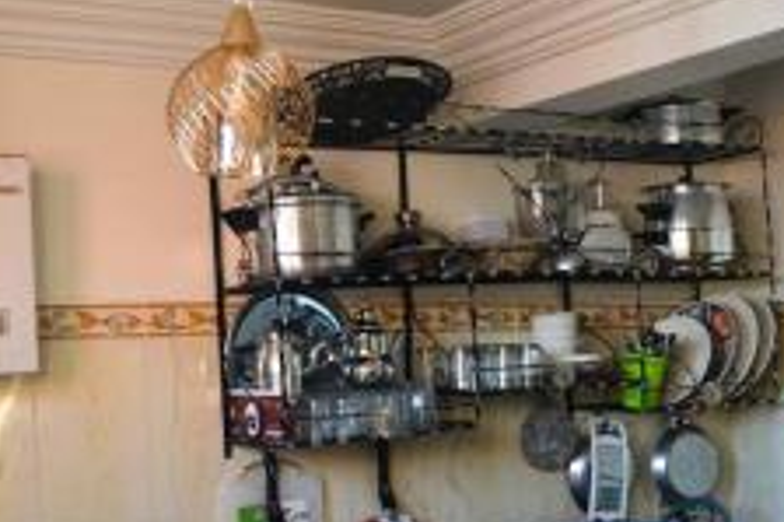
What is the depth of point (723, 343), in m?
3.07
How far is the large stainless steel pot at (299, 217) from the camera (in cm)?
241.6
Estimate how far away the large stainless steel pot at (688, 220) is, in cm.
299.2
